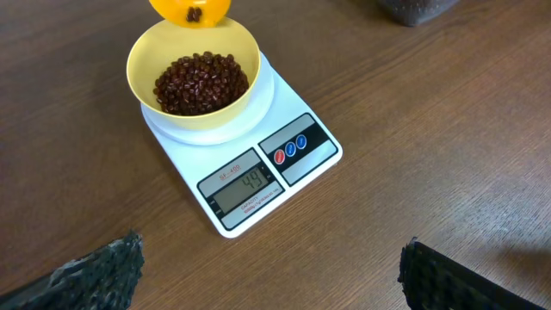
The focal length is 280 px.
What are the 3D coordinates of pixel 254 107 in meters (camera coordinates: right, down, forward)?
(-0.022, -0.050, 0.290)

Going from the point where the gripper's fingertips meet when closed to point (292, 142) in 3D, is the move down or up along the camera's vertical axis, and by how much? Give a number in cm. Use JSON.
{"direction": "up", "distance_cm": 4.7}

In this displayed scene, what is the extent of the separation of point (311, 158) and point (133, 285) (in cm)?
22.1

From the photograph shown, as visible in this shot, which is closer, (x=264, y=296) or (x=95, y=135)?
(x=264, y=296)

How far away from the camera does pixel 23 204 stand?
27.6 cm

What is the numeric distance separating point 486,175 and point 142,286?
378mm

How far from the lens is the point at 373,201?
29.5 cm

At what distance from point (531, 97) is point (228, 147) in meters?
0.40

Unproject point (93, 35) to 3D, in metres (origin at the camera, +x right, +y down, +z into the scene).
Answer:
(-0.244, -0.160, 0.370)

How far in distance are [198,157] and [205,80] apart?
0.08 meters

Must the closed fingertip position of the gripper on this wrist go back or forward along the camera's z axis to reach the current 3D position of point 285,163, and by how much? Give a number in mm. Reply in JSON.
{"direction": "forward", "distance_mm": 192}

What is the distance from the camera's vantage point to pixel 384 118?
337 millimetres

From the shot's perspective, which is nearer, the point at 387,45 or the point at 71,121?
the point at 71,121

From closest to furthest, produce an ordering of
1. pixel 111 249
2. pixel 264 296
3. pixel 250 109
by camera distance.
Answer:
pixel 111 249 → pixel 264 296 → pixel 250 109

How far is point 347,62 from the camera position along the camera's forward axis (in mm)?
369

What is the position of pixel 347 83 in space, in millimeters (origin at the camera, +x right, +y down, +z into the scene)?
(91, -92, 355)

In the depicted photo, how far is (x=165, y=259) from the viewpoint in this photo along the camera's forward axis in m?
0.26

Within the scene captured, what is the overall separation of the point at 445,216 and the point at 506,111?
0.17m

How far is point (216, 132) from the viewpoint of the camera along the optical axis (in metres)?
0.28

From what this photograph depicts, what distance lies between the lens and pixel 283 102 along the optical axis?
310 millimetres

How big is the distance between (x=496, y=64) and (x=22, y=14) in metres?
0.65

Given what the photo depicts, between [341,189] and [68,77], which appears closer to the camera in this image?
[341,189]

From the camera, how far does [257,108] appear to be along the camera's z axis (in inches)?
11.49

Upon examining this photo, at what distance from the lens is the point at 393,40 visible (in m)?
0.39

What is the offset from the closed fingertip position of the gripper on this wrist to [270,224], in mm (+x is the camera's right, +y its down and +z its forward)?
(-4, 35, 185)

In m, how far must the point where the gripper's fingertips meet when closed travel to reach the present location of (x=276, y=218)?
0.19

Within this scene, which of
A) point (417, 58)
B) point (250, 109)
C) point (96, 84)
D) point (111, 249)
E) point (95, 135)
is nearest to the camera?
point (111, 249)
